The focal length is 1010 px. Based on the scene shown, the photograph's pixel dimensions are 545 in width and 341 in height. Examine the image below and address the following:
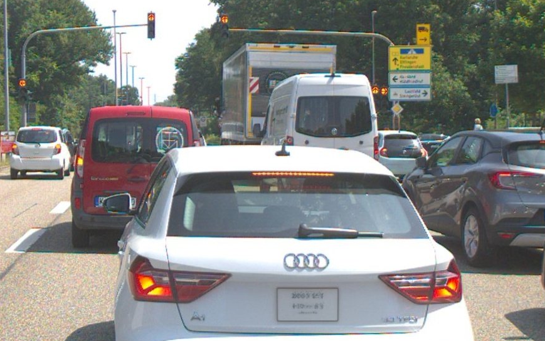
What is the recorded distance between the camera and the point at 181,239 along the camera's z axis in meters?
4.58

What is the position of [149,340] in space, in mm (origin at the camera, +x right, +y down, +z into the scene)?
(-541, 709, 4443)

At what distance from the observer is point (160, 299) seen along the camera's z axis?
14.9ft

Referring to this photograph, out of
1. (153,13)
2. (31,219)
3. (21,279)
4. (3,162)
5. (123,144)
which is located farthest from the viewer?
(153,13)

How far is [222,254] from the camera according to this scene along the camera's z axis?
4490 millimetres

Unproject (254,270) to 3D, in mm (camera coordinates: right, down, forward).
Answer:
(-82, 418, 4481)

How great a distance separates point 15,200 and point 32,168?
8.69 metres

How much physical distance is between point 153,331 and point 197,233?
1.51ft

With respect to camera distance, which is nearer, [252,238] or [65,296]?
[252,238]

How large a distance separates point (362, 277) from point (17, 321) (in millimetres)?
4194

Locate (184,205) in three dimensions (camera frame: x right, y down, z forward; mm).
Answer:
(-407, 154, 4628)

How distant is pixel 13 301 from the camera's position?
8779 millimetres

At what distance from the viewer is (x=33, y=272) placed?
10616mm

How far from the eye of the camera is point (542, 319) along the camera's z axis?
8.72 metres

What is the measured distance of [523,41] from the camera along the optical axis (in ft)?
161

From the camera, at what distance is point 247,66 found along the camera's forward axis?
28742 mm

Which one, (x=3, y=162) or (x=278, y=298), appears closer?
(x=278, y=298)

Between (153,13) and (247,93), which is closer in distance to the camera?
(247,93)

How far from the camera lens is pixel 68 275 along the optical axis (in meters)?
10.6

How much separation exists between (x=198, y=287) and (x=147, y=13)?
142ft

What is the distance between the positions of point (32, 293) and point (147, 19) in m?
38.4

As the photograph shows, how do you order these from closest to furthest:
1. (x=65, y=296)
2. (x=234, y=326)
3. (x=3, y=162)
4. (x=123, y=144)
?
1. (x=234, y=326)
2. (x=65, y=296)
3. (x=123, y=144)
4. (x=3, y=162)

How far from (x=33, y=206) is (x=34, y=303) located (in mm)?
11093
